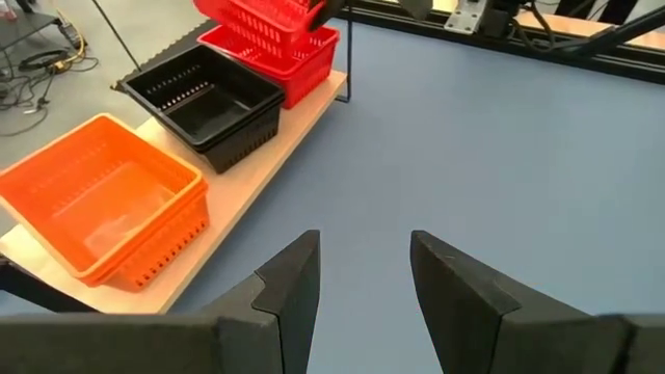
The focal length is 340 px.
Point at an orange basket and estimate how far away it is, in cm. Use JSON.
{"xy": [105, 196], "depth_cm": 34.6}
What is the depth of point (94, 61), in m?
2.326
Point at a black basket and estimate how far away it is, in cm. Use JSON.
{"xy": [213, 102], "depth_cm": 44.1}
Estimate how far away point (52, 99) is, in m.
2.077
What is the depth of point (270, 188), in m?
0.423
